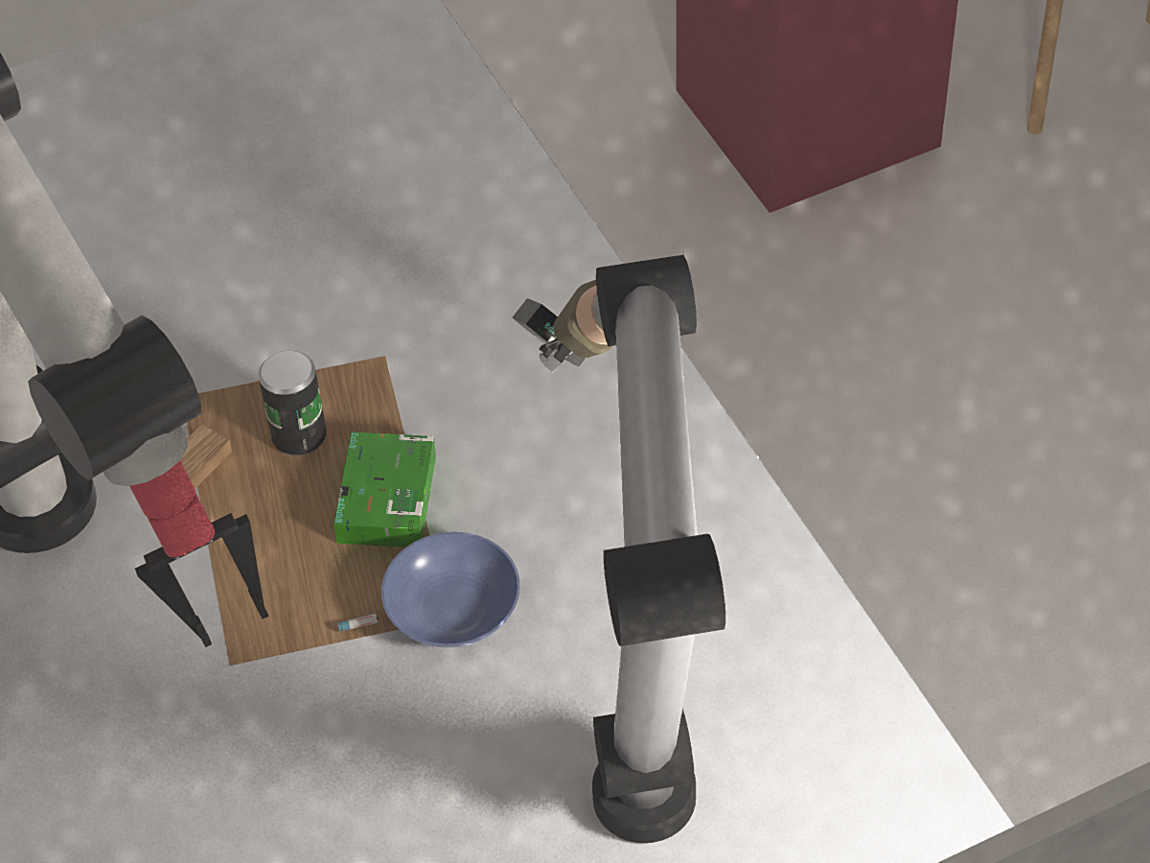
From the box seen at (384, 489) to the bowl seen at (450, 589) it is 15 cm.
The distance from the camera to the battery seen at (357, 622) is 271 cm.
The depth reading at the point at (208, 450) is 286 cm.
